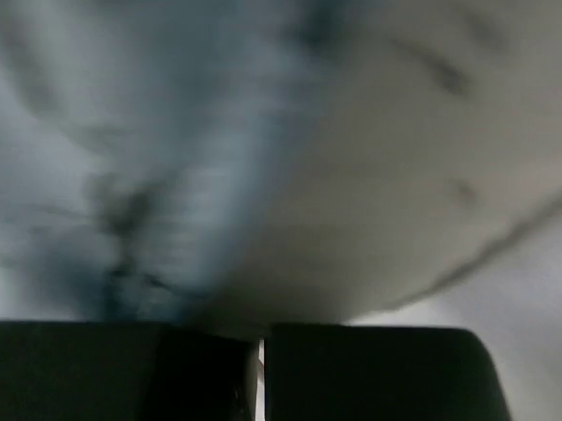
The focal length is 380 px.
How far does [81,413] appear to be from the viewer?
0.093 feet

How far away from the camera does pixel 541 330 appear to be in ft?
0.535

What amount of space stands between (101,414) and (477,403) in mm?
29

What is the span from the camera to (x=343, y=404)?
0.029m

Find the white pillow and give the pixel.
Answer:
[428,151]

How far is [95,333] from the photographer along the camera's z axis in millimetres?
33

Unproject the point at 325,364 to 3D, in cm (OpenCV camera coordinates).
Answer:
(0.4, 1.2, 3.1)

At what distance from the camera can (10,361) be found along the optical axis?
0.031m

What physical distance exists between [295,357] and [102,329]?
0.056 ft

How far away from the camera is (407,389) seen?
0.029 metres

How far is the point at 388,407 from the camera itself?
0.029 meters

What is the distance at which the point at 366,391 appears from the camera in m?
0.029

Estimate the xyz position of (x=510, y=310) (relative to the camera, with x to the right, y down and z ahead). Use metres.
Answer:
(0.105, 0.046, 0.171)

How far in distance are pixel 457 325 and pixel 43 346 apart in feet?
0.659
